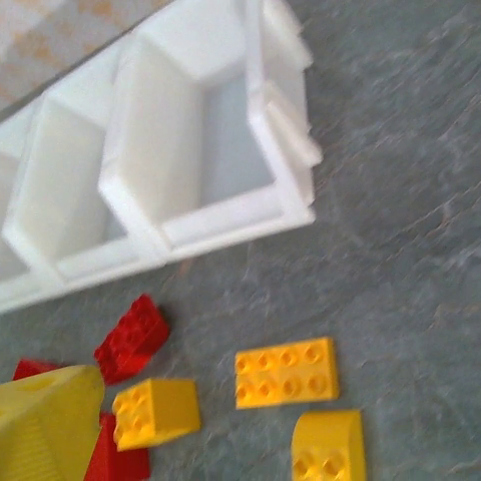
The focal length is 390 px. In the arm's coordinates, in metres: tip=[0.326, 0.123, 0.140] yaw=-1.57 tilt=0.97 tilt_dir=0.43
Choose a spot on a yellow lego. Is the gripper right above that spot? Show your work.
Yellow lego: at (156, 411)
Where the gripper would land: (431, 393)
Offset right in the image ≈ -0.151 m
Offset up in the image ≈ -0.009 m
Image right, in the arm's axes = (cos(yaw), sin(yaw)) = (cos(-1.57), sin(-1.57)) = (0.001, -1.000)
Image up, in the arm's axes = (-sin(yaw), cos(yaw)) = (1.000, 0.001)
Move = offset right · image right + offset up · image up = -0.151 · (0.001, -1.000) + (-0.009) · (1.000, 0.001) = (-0.009, 0.151) m
Goal = tip + move = (0.326, 0.123) + (-0.009, 0.151) = (0.317, 0.274) m
Distance to move = √((-0.009)² + 0.151²) = 0.151 m
Lined up (within 0.02 m)? 0.151 ≥ 0.02, so no
